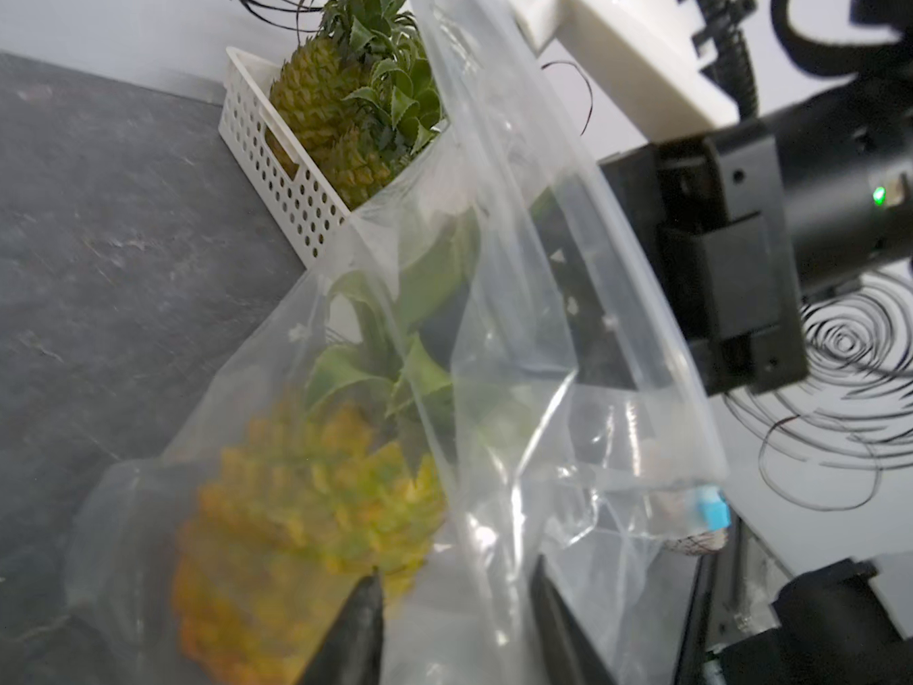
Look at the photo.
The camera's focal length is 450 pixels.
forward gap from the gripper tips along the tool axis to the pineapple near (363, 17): 41.7 cm
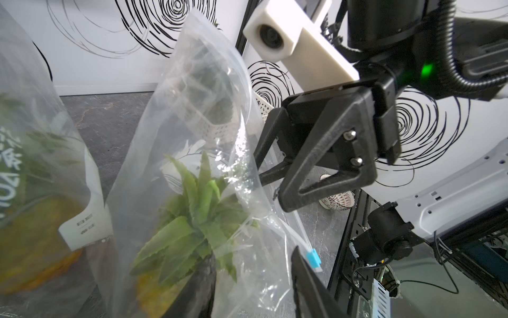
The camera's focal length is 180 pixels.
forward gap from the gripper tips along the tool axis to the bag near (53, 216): 7.2 cm
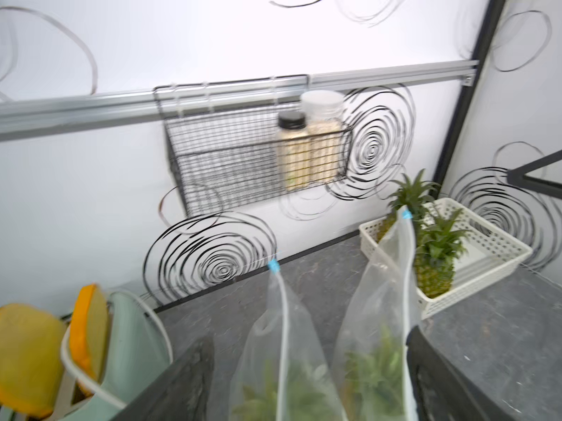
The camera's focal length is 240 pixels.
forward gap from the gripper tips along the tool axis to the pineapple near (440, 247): 31.2 cm
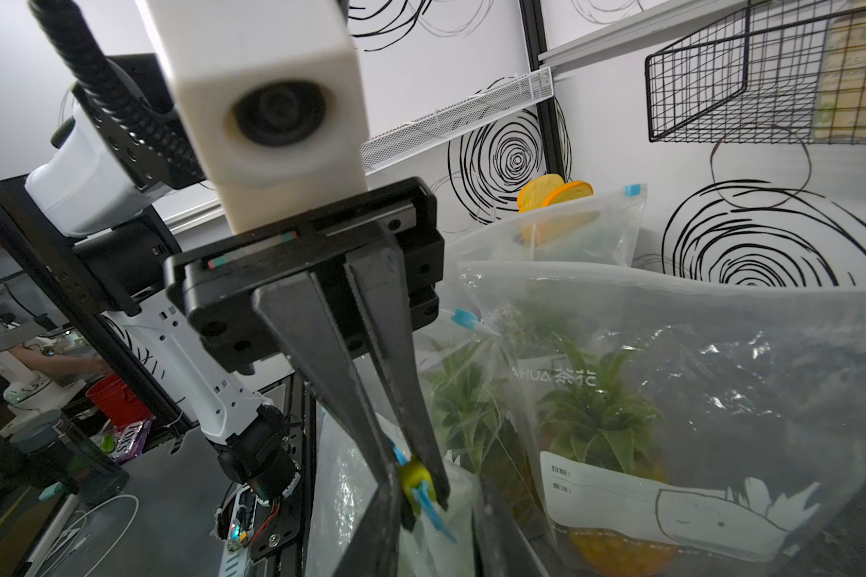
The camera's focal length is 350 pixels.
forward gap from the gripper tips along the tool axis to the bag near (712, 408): 9.4 cm
